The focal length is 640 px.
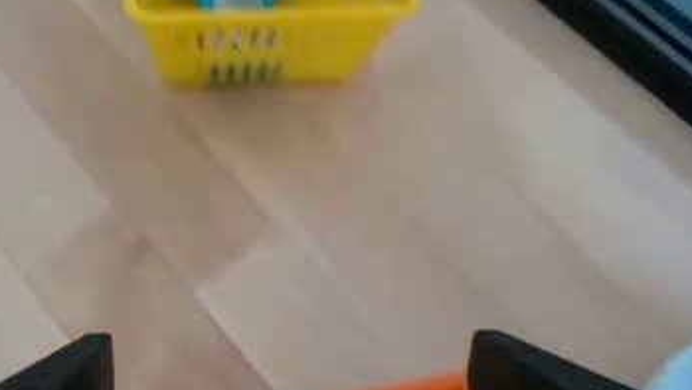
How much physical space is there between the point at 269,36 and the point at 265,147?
0.049 meters

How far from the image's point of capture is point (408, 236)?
277mm

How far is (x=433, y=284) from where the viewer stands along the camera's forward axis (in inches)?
10.61

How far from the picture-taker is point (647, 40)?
0.341 meters

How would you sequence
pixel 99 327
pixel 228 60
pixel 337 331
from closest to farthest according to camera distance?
pixel 99 327
pixel 337 331
pixel 228 60

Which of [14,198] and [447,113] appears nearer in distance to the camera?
[14,198]

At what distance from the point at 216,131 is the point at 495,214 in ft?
0.415

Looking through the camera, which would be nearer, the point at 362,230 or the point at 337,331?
the point at 337,331

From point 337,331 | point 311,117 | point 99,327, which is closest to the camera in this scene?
point 99,327

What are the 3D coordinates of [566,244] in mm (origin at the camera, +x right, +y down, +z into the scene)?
(93, 22, 293)

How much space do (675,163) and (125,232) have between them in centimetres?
25.4

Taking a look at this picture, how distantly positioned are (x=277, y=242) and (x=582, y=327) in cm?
12.9

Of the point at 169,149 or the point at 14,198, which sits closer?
the point at 14,198

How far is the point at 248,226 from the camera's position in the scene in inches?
10.32

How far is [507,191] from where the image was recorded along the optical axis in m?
0.300

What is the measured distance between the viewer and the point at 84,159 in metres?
0.259

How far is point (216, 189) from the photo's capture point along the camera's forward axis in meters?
0.267

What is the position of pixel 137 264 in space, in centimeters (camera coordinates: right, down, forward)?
(-8.2, 2.7, 24.3)

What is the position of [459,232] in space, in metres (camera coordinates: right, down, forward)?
(0.047, 0.016, 0.284)

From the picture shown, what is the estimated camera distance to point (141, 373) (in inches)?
8.80

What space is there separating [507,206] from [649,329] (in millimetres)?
75

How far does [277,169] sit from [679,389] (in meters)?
0.178

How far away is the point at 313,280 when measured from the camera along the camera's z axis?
258 millimetres
